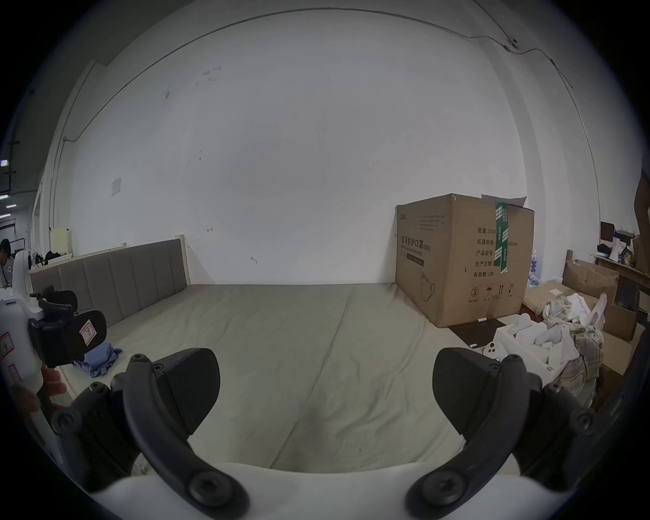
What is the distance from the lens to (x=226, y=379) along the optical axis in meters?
0.408

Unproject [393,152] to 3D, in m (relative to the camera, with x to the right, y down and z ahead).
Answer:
(0.448, -0.702, 1.072)

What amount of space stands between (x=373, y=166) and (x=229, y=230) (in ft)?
3.398

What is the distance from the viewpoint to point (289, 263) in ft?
4.047

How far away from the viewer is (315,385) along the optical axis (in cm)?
41.4

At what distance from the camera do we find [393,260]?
3.981 feet

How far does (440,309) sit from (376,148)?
1013mm

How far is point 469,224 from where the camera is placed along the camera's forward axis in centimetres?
55.3

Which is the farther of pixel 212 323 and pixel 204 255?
pixel 204 255

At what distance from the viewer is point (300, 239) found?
120.4cm

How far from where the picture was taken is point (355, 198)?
1147 mm

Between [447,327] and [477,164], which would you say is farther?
[477,164]

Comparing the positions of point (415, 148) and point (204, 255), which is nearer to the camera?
point (415, 148)

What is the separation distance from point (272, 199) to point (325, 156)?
17.18 inches

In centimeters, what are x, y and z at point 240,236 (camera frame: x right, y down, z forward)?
(-57.0, -15.8, 121.0)

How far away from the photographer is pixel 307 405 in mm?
350

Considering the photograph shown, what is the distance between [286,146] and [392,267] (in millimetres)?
1058

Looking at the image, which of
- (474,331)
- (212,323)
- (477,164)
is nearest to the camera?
(474,331)

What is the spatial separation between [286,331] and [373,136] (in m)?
1.224

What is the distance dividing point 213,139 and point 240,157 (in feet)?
1.004

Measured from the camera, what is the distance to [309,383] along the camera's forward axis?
42.2 cm

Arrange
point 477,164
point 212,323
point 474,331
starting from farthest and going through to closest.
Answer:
point 477,164 > point 212,323 > point 474,331

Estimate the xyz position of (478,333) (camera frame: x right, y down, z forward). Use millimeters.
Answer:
(575, 276, 534)
